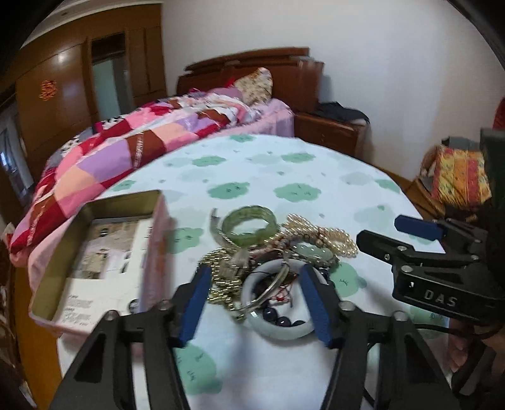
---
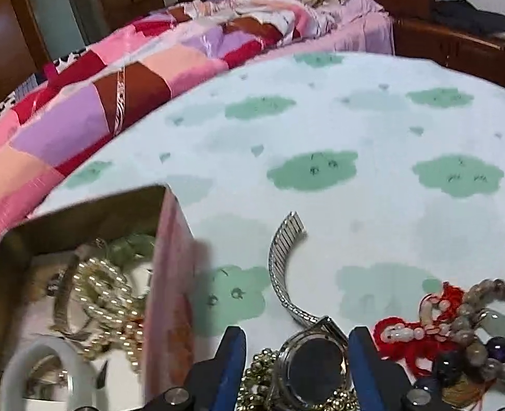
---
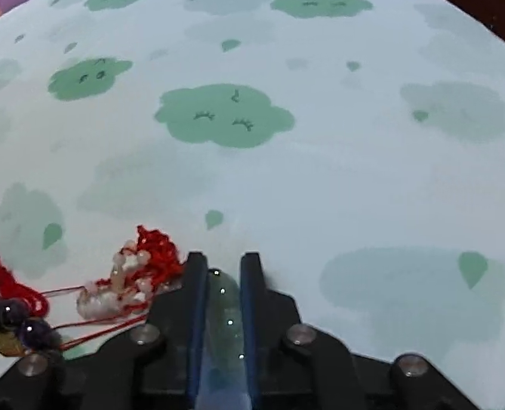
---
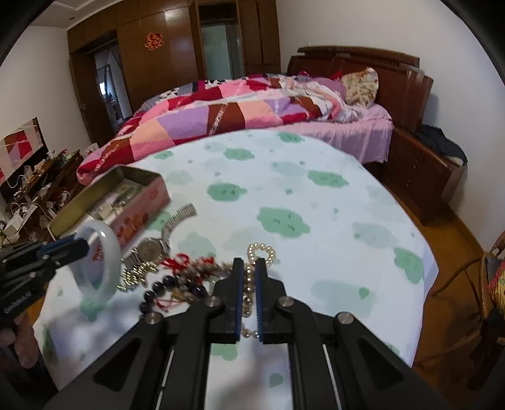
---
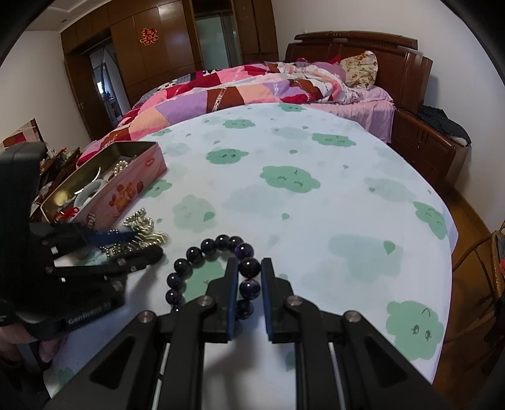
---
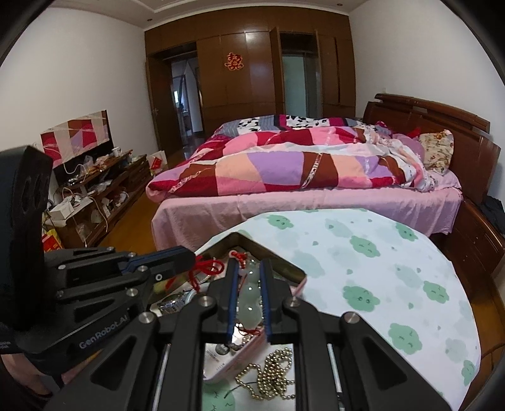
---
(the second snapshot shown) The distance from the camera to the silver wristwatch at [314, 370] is 0.112 m.
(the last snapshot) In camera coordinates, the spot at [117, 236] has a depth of 1.395 m.
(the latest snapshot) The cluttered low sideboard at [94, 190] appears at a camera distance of 1.314 m.
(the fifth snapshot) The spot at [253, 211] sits 0.189 m from the camera.
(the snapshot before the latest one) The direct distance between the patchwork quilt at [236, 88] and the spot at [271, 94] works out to 0.183 m.
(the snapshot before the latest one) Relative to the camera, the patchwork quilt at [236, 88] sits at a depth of 0.832 m.
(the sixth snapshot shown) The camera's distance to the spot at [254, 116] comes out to 2.877 m.
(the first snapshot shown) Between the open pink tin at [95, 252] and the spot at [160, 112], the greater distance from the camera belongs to the spot at [160, 112].
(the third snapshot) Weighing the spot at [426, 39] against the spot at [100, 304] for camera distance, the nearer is the spot at [100, 304].
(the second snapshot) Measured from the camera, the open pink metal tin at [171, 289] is 0.141 m away.
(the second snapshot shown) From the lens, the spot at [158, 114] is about 0.359 m away.
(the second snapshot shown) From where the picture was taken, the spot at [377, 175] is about 0.208 m away.
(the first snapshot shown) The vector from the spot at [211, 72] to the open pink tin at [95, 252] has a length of 2.327 m.
